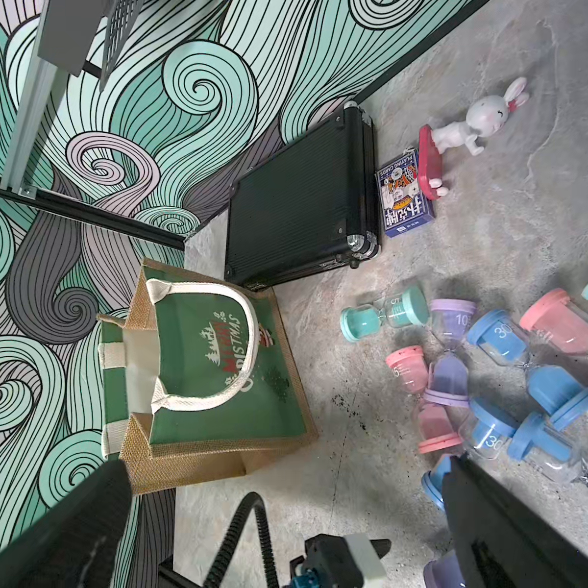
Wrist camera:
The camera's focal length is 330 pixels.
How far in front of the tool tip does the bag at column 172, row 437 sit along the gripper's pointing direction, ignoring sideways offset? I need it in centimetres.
The bag at column 172, row 437: 18.9 centimetres.
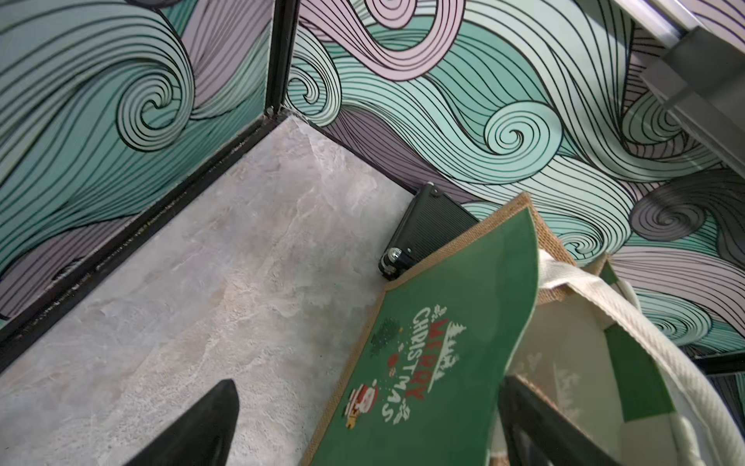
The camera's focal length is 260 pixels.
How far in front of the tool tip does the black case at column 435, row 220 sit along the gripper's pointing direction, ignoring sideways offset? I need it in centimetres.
The black case at column 435, row 220: 36.3 centimetres.
